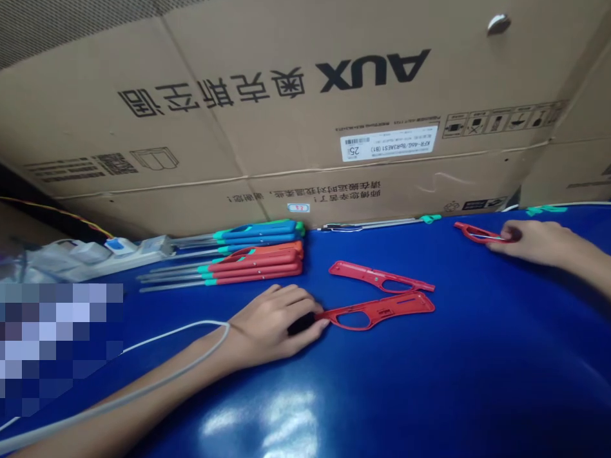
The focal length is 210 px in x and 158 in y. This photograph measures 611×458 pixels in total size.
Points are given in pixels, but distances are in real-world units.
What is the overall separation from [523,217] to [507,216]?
27 millimetres

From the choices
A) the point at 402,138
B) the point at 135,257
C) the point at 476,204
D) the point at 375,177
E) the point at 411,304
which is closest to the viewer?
the point at 411,304

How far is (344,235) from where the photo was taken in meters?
0.42

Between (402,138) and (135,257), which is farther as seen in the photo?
(135,257)

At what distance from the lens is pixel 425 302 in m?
0.25

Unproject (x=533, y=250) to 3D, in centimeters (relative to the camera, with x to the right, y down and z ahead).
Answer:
(29.5, 3.6, 23.1)

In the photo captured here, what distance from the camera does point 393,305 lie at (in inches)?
10.18

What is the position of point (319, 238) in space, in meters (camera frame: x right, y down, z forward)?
(0.031, 0.027, 0.426)

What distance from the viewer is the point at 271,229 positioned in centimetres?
37.8

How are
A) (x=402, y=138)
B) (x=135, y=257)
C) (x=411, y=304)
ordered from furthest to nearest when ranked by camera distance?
(x=135, y=257) > (x=402, y=138) > (x=411, y=304)

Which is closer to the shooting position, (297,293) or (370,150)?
(297,293)

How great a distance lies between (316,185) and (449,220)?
29.4cm

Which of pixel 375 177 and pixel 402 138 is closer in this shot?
pixel 402 138

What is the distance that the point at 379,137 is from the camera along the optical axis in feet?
0.98

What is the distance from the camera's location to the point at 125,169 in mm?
382

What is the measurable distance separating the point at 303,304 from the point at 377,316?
0.10m

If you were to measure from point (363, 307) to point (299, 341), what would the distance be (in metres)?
0.10

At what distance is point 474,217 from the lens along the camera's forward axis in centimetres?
39.1

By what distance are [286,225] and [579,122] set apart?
2.648 ft

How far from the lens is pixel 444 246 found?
335mm

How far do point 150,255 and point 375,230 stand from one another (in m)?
0.45

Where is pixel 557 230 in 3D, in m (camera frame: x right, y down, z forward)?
(0.327, 0.002, 0.227)

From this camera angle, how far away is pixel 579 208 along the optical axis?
0.36 metres
